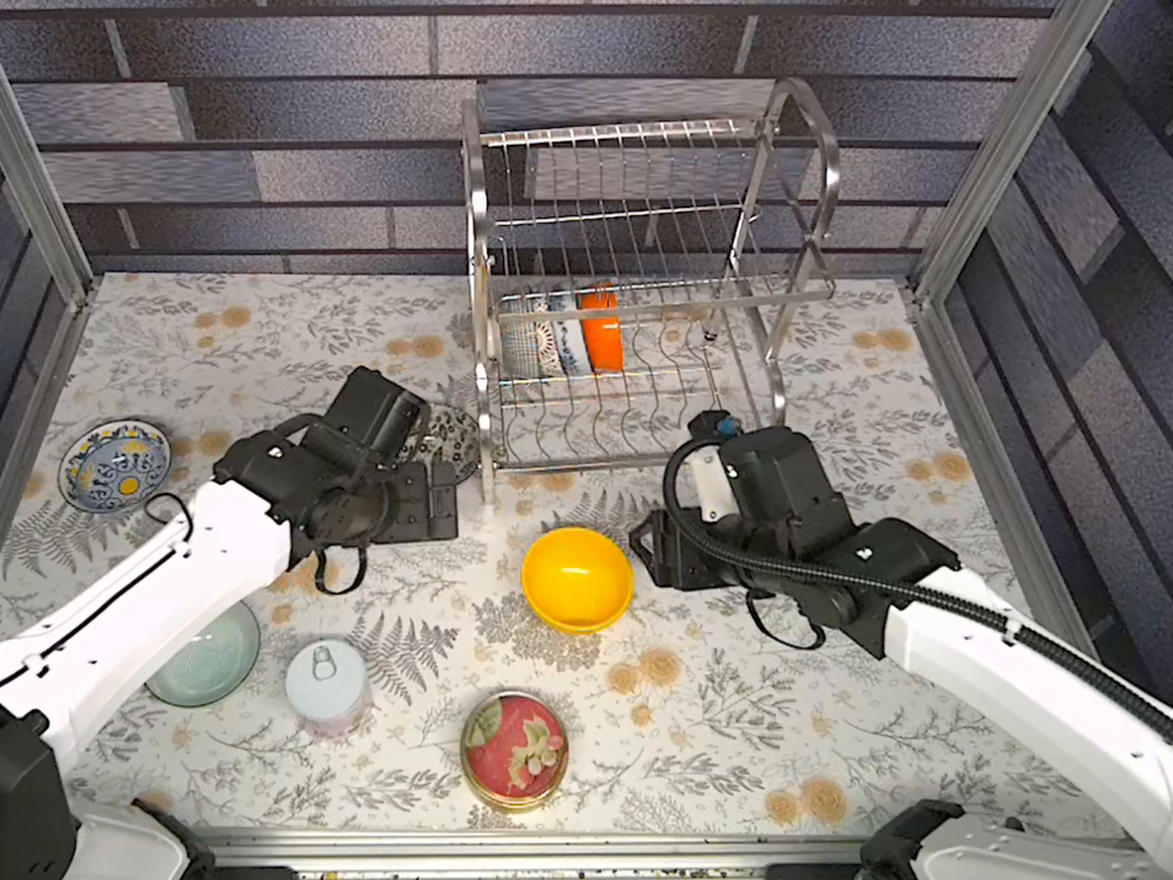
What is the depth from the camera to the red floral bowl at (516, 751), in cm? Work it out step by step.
Opposite edges: (459, 751), (572, 751)
True size ≈ 10.2 cm
Apparent size = 572 − 459 = 113 px
Focal length ≈ 890 px
Depth = focal length × true size ÷ apparent size = 890 × 10.2 ÷ 113 = 80.3 cm
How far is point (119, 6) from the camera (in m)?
0.967
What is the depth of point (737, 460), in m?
0.650
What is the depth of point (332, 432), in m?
0.636
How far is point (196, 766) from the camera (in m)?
0.839
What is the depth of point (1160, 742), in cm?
45.1
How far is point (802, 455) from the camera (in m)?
0.635
